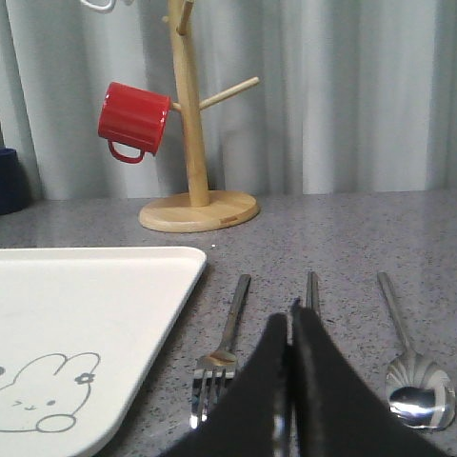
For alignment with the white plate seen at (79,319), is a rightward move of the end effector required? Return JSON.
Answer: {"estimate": false}
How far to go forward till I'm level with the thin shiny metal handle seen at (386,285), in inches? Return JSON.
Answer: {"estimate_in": 9.8}
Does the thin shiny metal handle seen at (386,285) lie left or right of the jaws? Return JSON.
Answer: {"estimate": "right"}
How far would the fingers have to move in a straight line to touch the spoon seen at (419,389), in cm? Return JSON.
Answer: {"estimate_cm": 16.8}
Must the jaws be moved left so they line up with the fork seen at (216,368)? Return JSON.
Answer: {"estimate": true}
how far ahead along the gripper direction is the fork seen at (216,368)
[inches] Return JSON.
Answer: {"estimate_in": 4.7}
